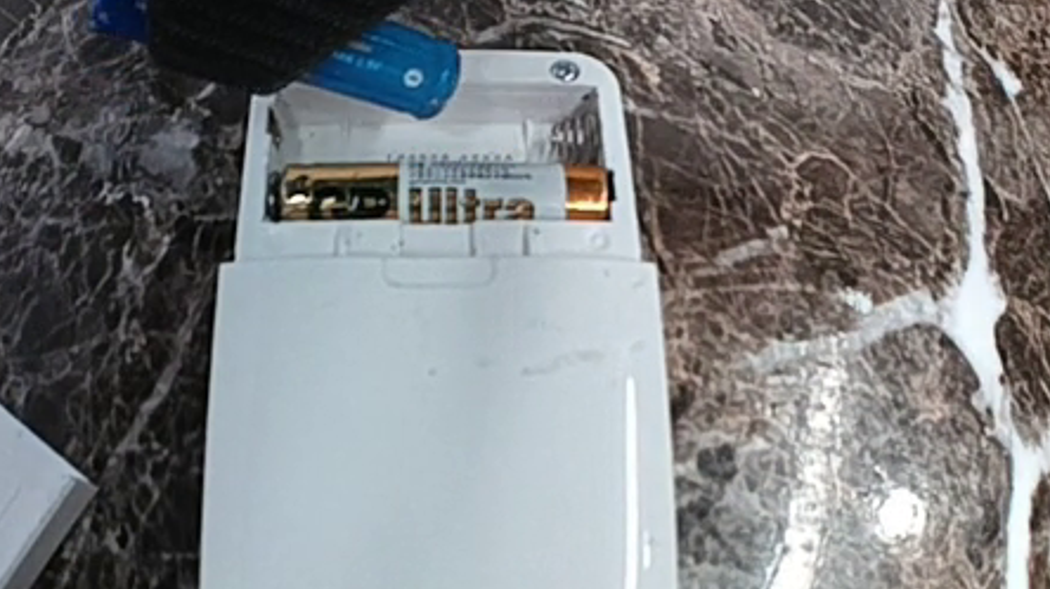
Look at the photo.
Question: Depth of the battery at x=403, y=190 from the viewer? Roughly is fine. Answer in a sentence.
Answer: From the viewpoint of this photo, the battery at x=403, y=190 is 10 cm away.

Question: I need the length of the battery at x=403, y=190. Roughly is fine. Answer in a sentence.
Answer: Lengthwise, the battery at x=403, y=190 comes in at around 4 cm.

